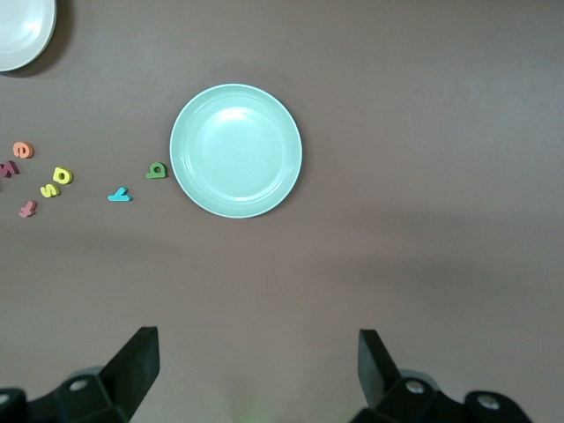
What distance along the pointing axis separates the jaws from the plate located at (235, 143)? I need it in mm. Don't use digits. -> three hundred eighty-two millimetres
The plate located at (235, 143), relative to the gripper: left side or right side? -> left
How much should the hand move up or down, in its own frame, to line up with the plate located at (235, 143)? I need it in mm. Don't use digits. -> one hundred twenty-four millimetres up
